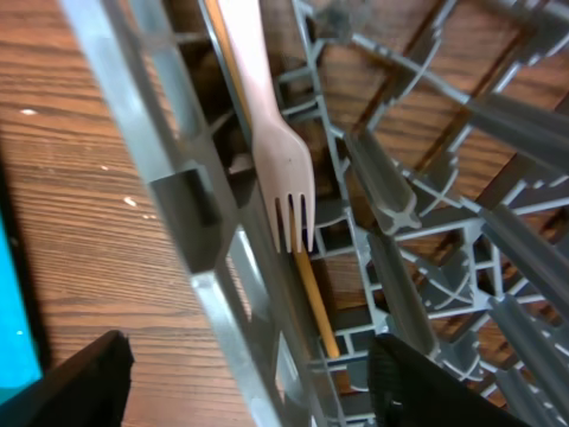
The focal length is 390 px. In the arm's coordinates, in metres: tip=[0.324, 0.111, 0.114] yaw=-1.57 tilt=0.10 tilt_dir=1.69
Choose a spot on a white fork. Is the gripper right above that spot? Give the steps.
White fork: pixel (279, 147)
Where the gripper would land: (266, 212)
Error right in the picture ≈ 0.004 m
Error up in the picture ≈ 0.029 m
Picture right, in the arm's axes = (cos(yaw), sin(yaw)) = (cos(-1.57), sin(-1.57)) = (0.001, -1.000)
Picture up, in the arm's axes = (-sin(yaw), cos(yaw)) = (1.000, 0.001)
Move = error right * picture right + error up * picture up = 0.004 * (0.001, -1.000) + 0.029 * (1.000, 0.001) = (0.029, -0.004) m
New position = tip + move = (0.324, 0.111) + (0.029, -0.004) = (0.353, 0.107) m
Length of the move = sqrt(0.029^2 + (-0.004)^2) = 0.029 m
Lined up (within 0.02 m)? 0.029 >= 0.02, so no
